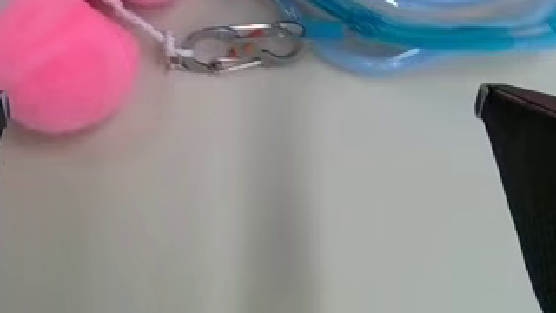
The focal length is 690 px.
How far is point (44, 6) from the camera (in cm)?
15.6
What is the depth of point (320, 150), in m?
0.196
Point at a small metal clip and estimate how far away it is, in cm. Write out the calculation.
Pixel: (223, 49)
Endpoints: (180, 53), (307, 41)
Apparent size = sqrt((307 - 180)**2 + (53 - 41)**2) = 128 px
Actual size ~ 3.6 cm
Depth = focal length * actual size / apparent size = 690 * 3.6 / 128 = 19.4 cm
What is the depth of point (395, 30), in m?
0.177
